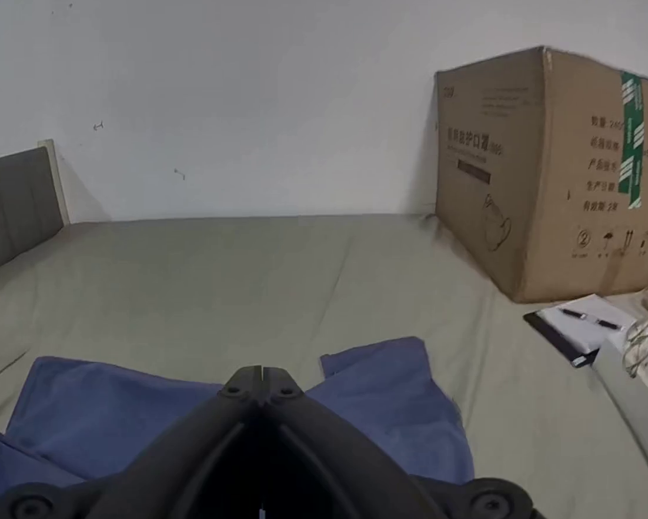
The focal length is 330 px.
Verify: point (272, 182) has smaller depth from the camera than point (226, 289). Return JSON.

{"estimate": false}

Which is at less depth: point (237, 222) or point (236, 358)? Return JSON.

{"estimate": "point (236, 358)"}

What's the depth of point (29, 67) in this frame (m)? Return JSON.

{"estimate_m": 0.868}

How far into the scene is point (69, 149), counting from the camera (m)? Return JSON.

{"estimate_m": 1.043}

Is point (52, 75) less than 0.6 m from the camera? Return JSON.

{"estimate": false}

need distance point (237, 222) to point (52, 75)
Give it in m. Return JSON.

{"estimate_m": 1.025}

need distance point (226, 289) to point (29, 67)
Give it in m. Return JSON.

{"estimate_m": 1.357}

